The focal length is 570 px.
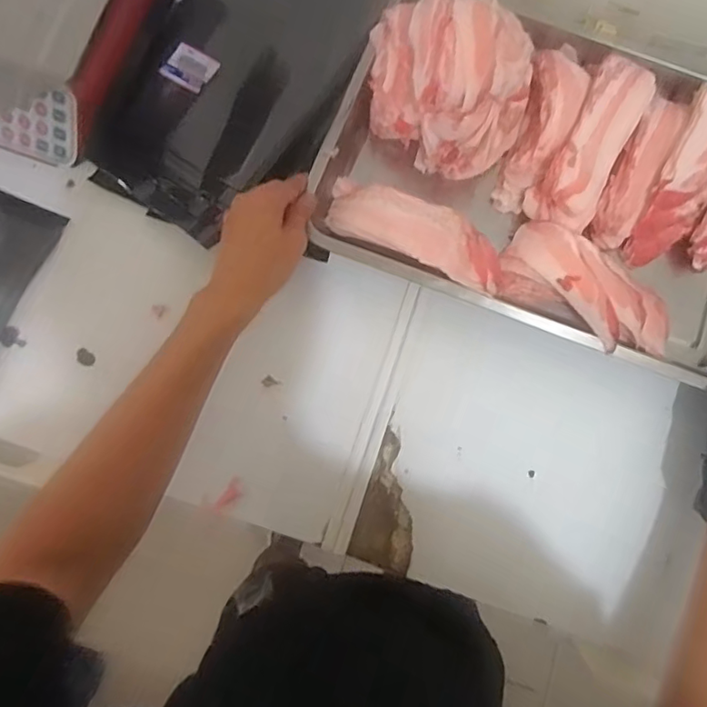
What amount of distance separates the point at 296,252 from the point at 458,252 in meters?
0.162

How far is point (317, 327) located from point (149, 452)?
209 millimetres

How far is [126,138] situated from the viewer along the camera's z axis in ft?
2.072

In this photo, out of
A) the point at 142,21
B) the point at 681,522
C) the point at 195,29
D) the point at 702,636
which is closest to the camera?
the point at 702,636

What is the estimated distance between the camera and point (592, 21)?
619 mm

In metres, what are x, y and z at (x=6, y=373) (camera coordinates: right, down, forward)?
(-0.350, 0.017, 0.625)

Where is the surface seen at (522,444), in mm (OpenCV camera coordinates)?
(175, 93, 575)

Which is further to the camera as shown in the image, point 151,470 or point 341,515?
point 341,515

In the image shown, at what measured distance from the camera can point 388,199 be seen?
561 mm

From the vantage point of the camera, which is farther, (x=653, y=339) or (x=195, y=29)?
(x=195, y=29)

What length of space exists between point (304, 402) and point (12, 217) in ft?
1.207

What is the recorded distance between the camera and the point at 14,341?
0.627m

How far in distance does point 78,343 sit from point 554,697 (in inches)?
26.00

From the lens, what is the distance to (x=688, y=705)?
0.452 meters

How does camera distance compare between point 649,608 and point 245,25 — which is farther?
point 245,25

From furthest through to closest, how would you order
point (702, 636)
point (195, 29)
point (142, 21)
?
1. point (195, 29)
2. point (142, 21)
3. point (702, 636)

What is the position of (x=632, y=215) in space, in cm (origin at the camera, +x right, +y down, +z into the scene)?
(29.5, -14.5, 55.8)

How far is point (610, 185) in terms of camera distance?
1.805 feet

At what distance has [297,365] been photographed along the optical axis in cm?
60.8

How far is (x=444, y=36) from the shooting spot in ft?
1.621

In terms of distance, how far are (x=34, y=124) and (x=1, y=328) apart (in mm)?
211

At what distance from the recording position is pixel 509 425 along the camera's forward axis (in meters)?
0.576

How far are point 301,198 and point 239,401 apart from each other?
21.4cm
